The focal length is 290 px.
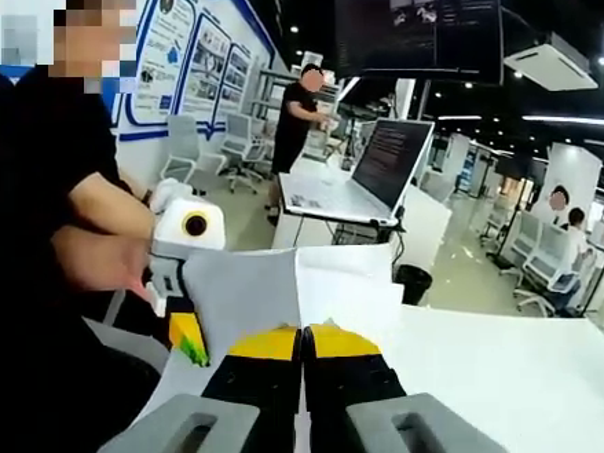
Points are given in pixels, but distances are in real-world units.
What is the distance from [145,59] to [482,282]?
3.837m

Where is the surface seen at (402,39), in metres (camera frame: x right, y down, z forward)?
(0.263, -0.477, 0.601)

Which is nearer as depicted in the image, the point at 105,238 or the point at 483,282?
the point at 105,238

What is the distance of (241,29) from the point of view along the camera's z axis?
300.3 centimetres

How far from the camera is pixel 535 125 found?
3.683 metres

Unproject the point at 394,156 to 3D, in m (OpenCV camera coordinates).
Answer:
(0.234, -0.174, 0.692)

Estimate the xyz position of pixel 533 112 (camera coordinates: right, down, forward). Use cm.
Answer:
(382.4, -174.7, 334.8)

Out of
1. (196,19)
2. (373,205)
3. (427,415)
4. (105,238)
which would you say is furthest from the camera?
(196,19)

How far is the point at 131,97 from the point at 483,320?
218.7 centimetres

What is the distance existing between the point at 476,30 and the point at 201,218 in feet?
2.074

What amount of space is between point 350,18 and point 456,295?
252.6 cm

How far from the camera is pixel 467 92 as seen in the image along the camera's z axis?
155.38 inches

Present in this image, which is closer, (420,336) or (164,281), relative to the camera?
(164,281)

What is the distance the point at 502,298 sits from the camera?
98.81 inches

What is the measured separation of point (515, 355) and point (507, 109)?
506.2 centimetres

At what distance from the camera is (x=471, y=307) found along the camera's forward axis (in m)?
2.256

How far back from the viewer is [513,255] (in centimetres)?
285.5

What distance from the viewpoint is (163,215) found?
27.2 centimetres

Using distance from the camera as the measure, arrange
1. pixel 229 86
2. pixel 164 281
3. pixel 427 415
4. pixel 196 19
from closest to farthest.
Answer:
1. pixel 427 415
2. pixel 164 281
3. pixel 196 19
4. pixel 229 86

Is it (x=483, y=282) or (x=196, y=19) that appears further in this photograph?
(x=483, y=282)

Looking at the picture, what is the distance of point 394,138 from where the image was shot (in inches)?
28.39

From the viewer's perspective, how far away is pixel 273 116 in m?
4.926

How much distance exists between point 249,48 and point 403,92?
2285 mm
